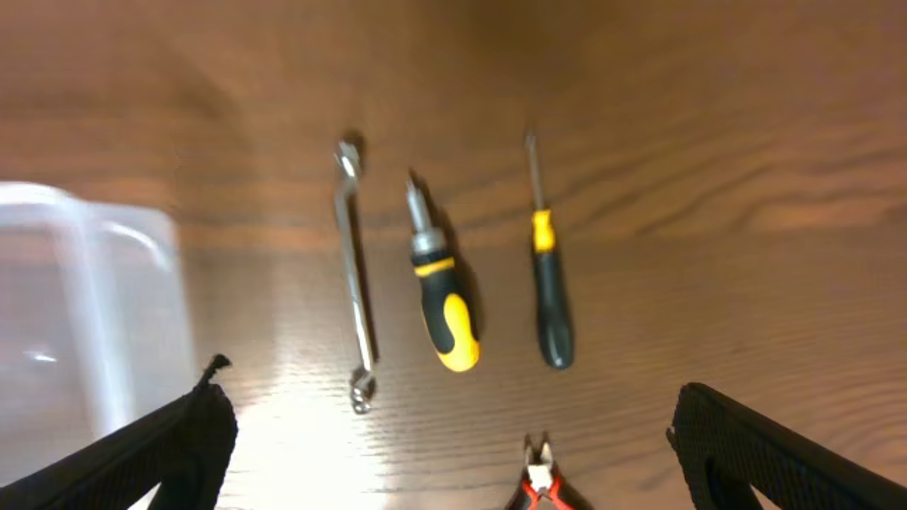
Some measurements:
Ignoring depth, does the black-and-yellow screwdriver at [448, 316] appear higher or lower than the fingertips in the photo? higher
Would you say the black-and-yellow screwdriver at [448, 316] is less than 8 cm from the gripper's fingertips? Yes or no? no
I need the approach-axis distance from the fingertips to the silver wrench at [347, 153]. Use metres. approx. 0.207 m
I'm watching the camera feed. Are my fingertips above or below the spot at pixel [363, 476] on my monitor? above
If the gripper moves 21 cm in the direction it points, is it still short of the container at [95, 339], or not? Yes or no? no
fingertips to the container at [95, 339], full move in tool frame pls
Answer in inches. left: 8.5 in, down: 3.6 in, forward: 6.1 in
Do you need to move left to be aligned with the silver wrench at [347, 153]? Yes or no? yes
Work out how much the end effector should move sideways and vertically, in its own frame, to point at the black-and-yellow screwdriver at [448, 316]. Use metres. left: 0.001 m, down: 0.072 m
